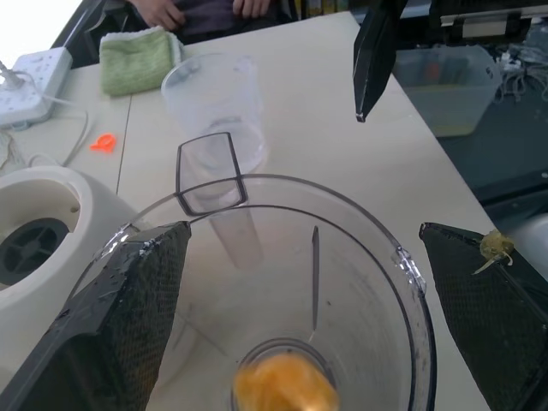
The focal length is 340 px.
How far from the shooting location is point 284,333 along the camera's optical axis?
0.266m

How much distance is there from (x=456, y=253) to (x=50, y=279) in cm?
17.9

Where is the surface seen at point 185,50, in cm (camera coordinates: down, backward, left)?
(-27.9, -59.8, 15.6)

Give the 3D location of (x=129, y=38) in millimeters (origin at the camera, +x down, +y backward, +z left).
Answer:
(-282, -559, 239)

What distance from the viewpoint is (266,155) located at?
0.402 metres

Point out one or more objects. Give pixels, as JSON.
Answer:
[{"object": "clear cup", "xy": [215, 103]}]

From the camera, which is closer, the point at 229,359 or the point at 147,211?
the point at 147,211

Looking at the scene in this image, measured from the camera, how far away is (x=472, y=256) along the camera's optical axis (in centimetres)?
7.4

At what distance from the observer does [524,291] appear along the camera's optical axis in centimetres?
6.1

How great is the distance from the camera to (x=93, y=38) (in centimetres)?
84.9

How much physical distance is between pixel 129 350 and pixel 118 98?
1.797 ft

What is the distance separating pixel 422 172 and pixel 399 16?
22.9 cm

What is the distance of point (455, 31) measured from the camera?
0.173 metres

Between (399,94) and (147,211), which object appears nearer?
(147,211)

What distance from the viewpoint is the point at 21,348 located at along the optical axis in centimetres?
17.4

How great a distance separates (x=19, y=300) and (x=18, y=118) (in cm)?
45.1

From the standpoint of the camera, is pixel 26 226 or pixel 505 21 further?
pixel 26 226

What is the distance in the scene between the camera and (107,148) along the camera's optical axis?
0.454 meters
